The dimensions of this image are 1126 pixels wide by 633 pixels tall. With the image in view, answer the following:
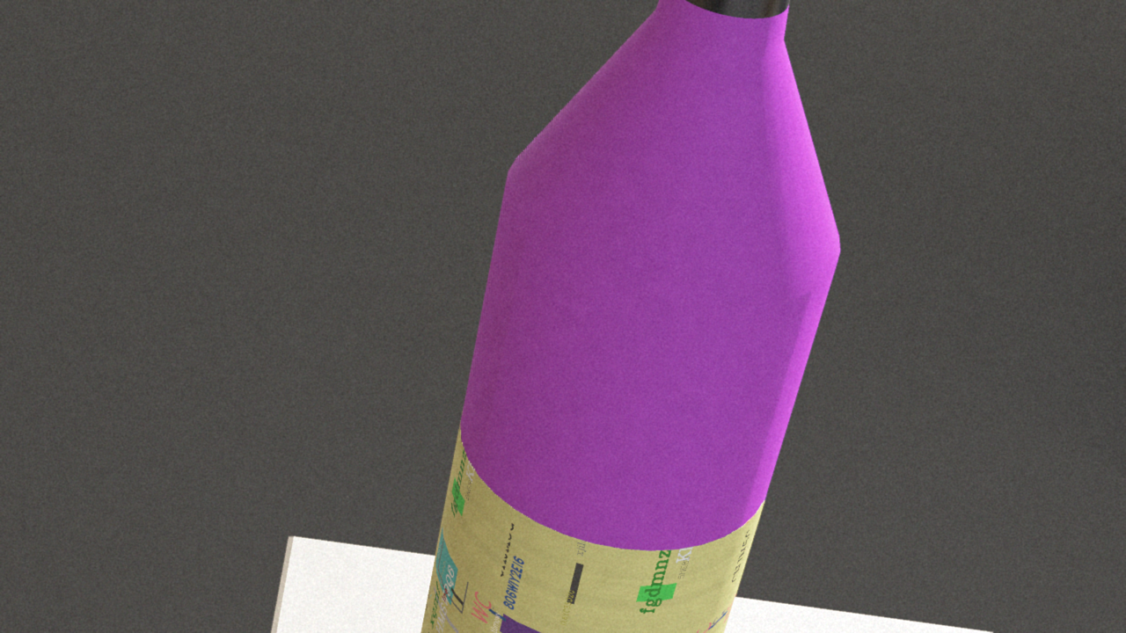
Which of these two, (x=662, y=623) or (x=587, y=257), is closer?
(x=587, y=257)

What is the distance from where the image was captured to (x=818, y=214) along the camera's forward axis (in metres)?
0.485

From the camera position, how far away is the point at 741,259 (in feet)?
1.532

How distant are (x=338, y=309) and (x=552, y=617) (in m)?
1.757

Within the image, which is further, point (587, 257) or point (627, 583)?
point (627, 583)

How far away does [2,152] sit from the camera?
241.0 cm

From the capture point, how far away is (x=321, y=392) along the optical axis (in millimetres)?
2121

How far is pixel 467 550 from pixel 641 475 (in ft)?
0.217

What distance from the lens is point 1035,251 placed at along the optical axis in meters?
2.678

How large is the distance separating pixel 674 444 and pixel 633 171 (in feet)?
0.236

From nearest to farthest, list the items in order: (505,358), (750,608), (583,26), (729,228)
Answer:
(729,228) < (505,358) < (750,608) < (583,26)

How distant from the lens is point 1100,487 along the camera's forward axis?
7.340 ft

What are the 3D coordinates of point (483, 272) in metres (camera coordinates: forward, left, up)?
(2.381, 0.098, 0.054)

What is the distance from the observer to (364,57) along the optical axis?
2.796 meters

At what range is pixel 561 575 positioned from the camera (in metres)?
0.515

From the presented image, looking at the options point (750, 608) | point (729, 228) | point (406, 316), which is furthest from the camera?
point (406, 316)

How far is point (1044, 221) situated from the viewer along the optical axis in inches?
108.49

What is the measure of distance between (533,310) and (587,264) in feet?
0.077

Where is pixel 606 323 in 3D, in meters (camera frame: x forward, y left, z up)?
(0.472, -0.011, -0.002)

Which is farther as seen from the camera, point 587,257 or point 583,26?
point 583,26

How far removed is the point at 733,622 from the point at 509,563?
8.82 inches

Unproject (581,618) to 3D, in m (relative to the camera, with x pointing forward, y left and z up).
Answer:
(0.521, -0.005, -0.081)

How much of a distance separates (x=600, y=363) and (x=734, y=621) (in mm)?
275
